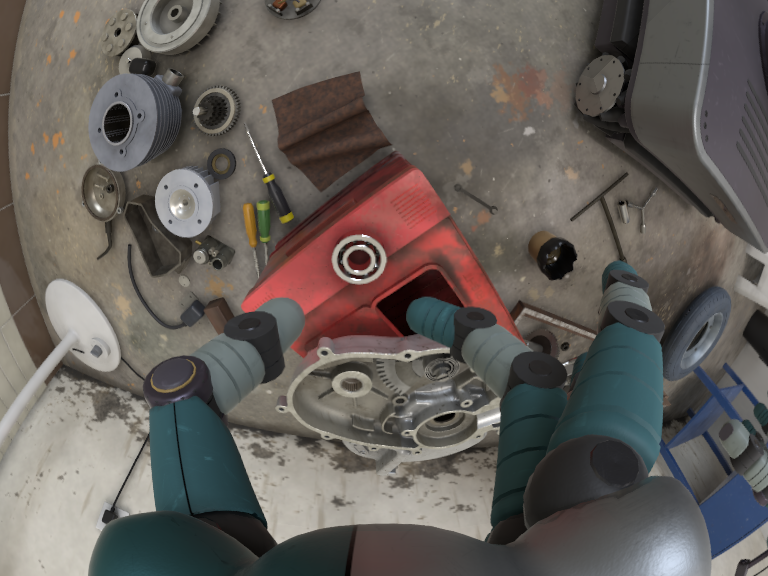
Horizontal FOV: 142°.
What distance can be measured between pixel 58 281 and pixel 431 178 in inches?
37.80

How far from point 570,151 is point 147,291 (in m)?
0.919

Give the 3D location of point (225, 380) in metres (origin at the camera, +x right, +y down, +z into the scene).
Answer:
(-0.074, 0.043, 0.127)

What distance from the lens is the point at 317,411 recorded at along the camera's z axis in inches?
15.56

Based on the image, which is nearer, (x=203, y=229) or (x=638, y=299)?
(x=638, y=299)

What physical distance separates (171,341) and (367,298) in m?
0.576

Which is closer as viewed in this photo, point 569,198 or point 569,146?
point 569,146

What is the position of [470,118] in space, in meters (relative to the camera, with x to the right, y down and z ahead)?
(0.140, -0.274, 0.437)

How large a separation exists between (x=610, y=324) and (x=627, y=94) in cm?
42.2

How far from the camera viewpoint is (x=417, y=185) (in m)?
0.298

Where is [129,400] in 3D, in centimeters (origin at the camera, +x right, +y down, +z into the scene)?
(-80.9, 35.8, 70.5)

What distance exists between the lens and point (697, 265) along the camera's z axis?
623mm

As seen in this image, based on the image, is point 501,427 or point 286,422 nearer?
point 501,427

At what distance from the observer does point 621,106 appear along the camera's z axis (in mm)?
313

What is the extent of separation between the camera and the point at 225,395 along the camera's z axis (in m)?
0.125

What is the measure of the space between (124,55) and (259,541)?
0.665 m

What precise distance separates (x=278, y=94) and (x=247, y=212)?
0.202m

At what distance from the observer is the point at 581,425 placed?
57 mm

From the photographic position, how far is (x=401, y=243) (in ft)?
1.081

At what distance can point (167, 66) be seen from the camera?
338 mm

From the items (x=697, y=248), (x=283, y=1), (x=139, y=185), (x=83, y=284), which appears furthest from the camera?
(x=697, y=248)

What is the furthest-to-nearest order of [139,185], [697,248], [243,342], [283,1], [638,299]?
[697,248] → [139,185] → [283,1] → [243,342] → [638,299]

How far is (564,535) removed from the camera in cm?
3.3
